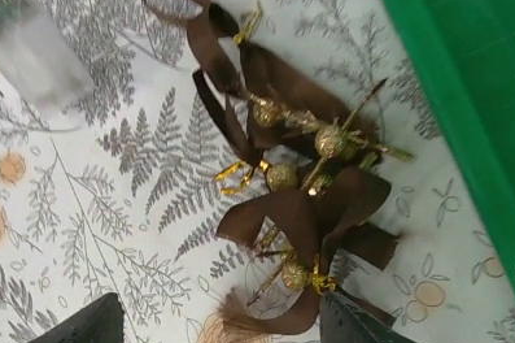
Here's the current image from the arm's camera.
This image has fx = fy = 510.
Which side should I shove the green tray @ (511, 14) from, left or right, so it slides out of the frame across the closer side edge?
left
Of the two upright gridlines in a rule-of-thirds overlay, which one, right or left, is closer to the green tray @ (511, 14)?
right
